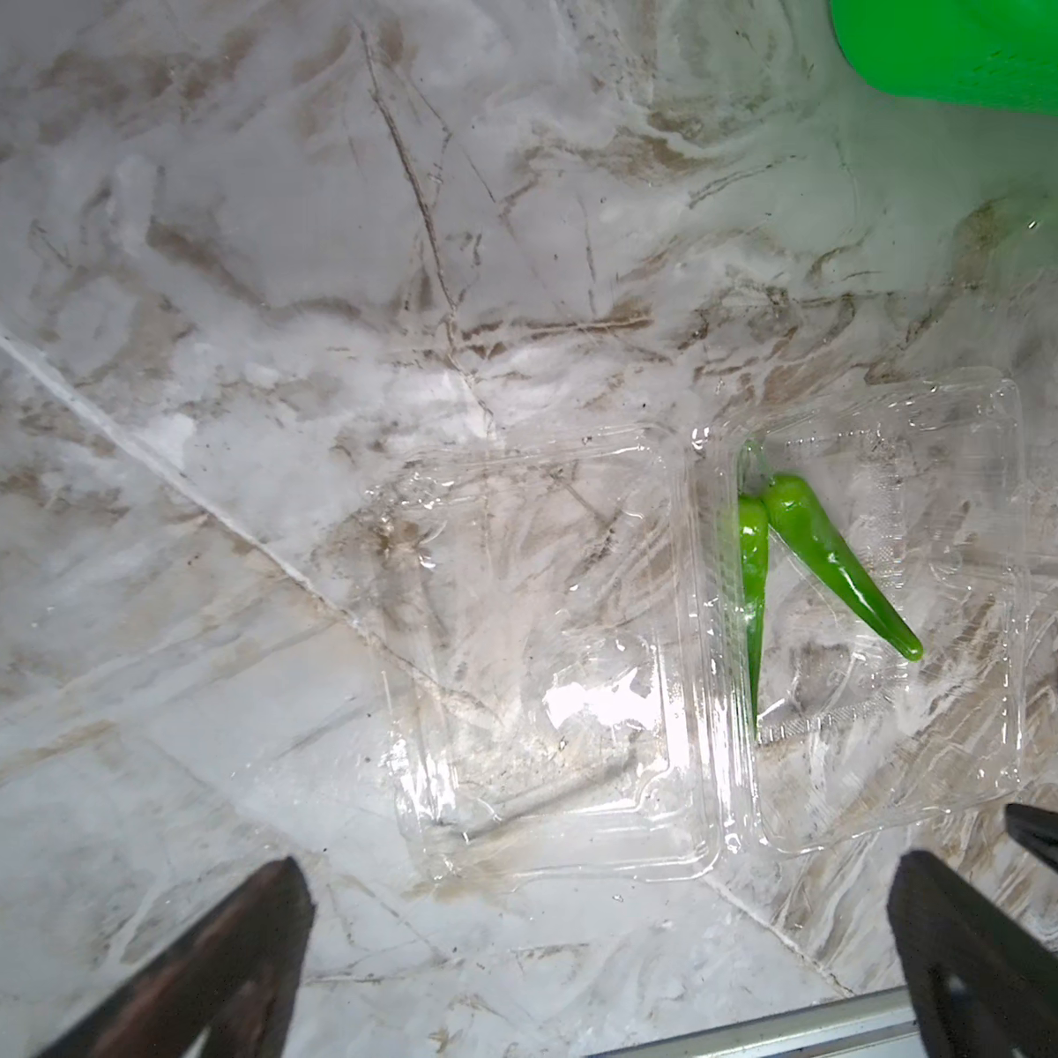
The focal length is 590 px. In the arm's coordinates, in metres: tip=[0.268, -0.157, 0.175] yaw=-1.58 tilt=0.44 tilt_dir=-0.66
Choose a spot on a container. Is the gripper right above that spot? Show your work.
Container: at (551, 607)
Where the gripper would land: (498, 626)
Gap right in the image: about 0.023 m
Gap up in the image: about 0.006 m
Image right, in the arm's axes = (cos(yaw), sin(yaw)) = (cos(-1.58), sin(-1.58)) = (-0.009, -1.000)
Image up, in the arm's axes = (-sin(yaw), cos(yaw)) = (1.000, -0.009)
Move = gap right * image right + gap up * image up = 0.023 * (-0.009, -1.000) + 0.006 * (1.000, -0.009) = (0.006, -0.023) m
Target = tip + move = (0.268, -0.157) + (0.006, -0.023) = (0.274, -0.180) m
Distance to move = sqrt(0.006^2 + (-0.023)^2) = 0.024 m
Lined up (within 0.02 m)? 0.024 >= 0.02, so no
